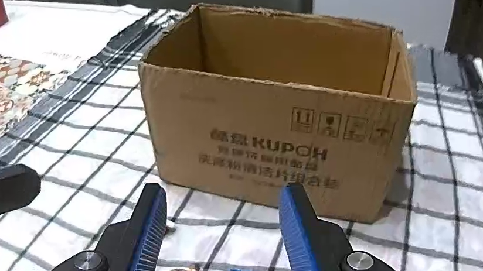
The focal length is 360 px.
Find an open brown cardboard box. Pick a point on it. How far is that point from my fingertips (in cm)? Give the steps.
Where the fingertips would meet: pixel (225, 194), depth ≈ 12.9 cm
Open brown cardboard box: pixel (275, 120), depth ≈ 28.8 cm
Ahead = object depth - fingertip depth = 28.8 - 12.9 = 15.9 cm
Right of the fingertips ≈ 4.1 cm
Down from the fingertips ≈ -1.7 cm
Straight-line distance = sqrt(ahead^2 + right^2 + down^2) = sqrt(15.9^2 + 4.1^2 + (-1.7)^2) = 16.5 cm
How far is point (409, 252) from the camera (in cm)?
29.5
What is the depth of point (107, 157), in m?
0.433
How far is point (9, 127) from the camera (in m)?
0.492
